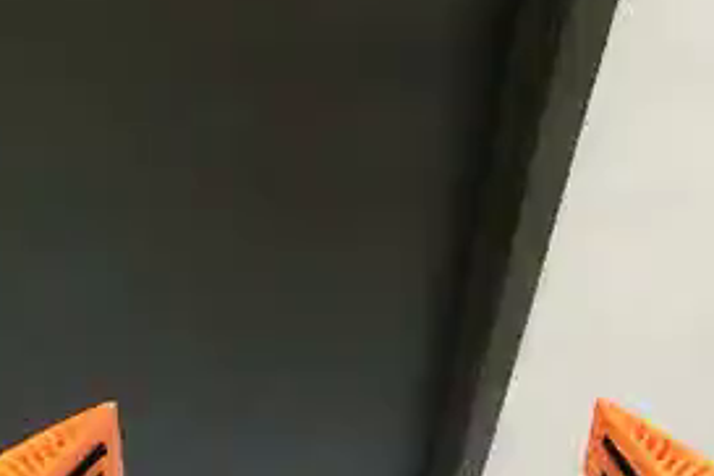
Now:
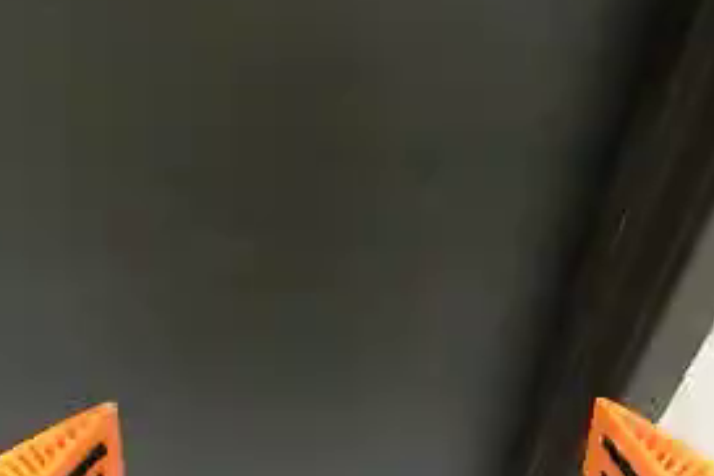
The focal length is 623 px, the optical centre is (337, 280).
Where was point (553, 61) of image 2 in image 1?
out of view
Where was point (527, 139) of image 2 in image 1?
[437, 34]
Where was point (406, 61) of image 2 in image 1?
out of view
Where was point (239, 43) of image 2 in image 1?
out of view
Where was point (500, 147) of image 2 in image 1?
[418, 40]
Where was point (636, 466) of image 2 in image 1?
on the gripper
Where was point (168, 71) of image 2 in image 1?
out of view
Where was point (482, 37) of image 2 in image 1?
out of view
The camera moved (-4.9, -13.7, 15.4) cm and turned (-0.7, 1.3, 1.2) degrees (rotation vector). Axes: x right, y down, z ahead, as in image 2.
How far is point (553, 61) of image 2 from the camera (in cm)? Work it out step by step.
Match in image 1: out of view, so can't triangulate
Depth ≈ 36.7 cm
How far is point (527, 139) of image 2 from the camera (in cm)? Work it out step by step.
Match in image 1: (437, 34)
Lens distortion: small
Without the rotation = (437, 34) rotated by (0.7, -1.3, -1.2) degrees = (418, 24)
Disparity in y = 24 − 139 = -115 px
Pixels from centre = 24 − 280 = -256 px
Depth = (focal length × move down − pixels from centre × move ahead) ÷ disparity = (623 × (-13.7) − (-256) × 15.4) ÷ (-115) = (-8535.1 − (-3942.4)) ÷ (-115) = -4592.7 ÷ (-115) = 39.9 cm
